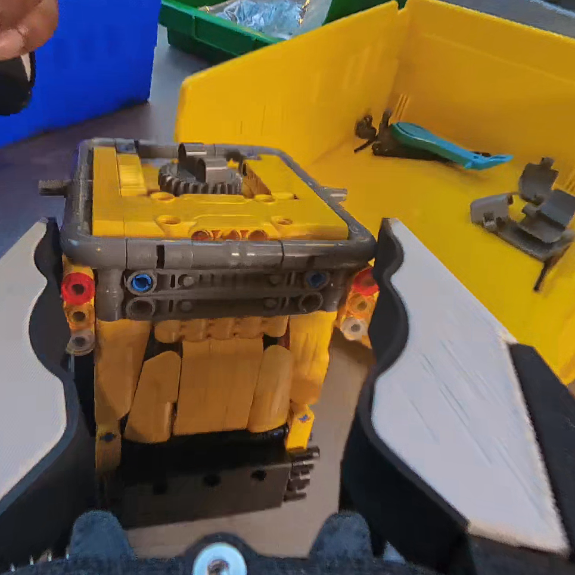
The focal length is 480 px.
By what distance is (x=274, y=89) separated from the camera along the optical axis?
0.296 m

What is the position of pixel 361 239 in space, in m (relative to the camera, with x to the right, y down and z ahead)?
(0.019, -0.014, 0.136)

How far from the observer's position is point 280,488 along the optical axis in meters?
0.174

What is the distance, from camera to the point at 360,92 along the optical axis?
15.76 inches

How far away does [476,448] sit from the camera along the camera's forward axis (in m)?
0.075

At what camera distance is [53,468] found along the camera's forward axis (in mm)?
64

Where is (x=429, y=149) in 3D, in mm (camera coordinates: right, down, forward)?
(112, -116, 407)

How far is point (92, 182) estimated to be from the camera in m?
0.135

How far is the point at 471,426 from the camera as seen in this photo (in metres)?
0.078

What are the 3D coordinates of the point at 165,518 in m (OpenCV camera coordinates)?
(-0.044, 0.078, 0.166)

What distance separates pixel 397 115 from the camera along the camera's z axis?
460 mm

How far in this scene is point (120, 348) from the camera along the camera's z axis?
126 mm
